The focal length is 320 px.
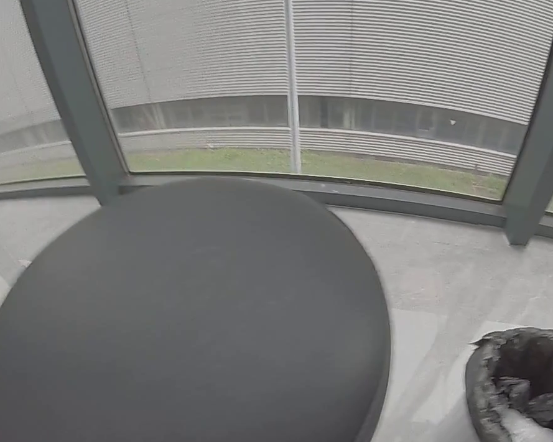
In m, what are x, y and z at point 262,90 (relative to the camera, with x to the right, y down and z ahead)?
(-0.043, -0.394, 0.970)

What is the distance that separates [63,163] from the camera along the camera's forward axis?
51.27 inches

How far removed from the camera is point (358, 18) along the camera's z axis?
0.792 metres

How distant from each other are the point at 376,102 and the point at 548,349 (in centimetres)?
77.7

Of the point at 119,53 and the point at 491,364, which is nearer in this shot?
the point at 491,364

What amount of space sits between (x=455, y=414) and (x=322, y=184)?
799 millimetres

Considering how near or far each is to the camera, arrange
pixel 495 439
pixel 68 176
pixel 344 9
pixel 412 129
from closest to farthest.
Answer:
pixel 495 439 → pixel 344 9 → pixel 412 129 → pixel 68 176

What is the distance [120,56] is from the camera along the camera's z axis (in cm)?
98.7

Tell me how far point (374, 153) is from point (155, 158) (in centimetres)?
79.5

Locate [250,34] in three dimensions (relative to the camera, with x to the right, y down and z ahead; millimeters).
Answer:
(-72, -528, 877)

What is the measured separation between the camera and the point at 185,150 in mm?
1178

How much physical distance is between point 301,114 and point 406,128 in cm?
31.8

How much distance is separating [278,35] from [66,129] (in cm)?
76.5

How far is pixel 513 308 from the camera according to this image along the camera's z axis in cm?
68.2

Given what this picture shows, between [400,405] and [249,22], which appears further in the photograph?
[249,22]

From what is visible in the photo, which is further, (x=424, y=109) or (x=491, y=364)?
(x=424, y=109)

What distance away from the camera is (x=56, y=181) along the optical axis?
1.355m

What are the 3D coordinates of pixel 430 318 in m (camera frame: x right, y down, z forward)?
(0.361, 0.216, 0.681)

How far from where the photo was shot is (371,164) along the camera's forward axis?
104.4 cm

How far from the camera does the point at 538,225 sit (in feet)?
2.907

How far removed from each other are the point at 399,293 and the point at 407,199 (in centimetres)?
37.2

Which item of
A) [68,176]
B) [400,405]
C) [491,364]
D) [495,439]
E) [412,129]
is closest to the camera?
[495,439]

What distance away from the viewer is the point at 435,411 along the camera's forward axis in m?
0.500
